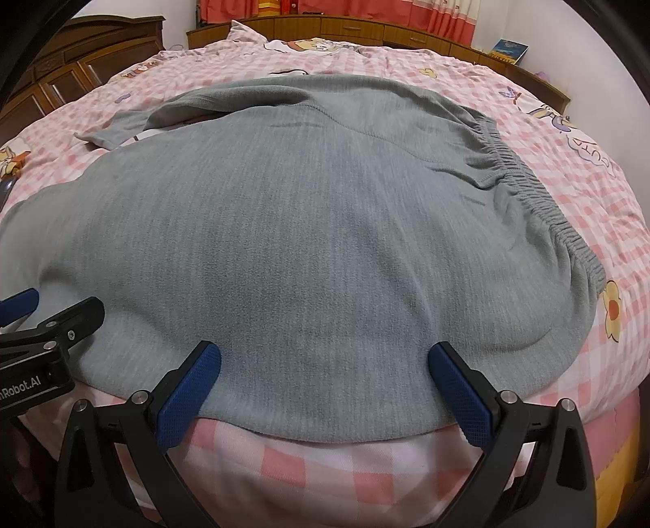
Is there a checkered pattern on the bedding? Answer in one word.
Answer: Yes
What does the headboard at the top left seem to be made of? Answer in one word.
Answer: Wood
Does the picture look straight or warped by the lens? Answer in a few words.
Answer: Warped, with fisheye-like curving
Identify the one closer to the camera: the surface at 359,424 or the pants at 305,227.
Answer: The surface at 359,424
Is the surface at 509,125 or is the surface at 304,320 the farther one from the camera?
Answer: The surface at 509,125
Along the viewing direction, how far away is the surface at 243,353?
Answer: 9.3 cm
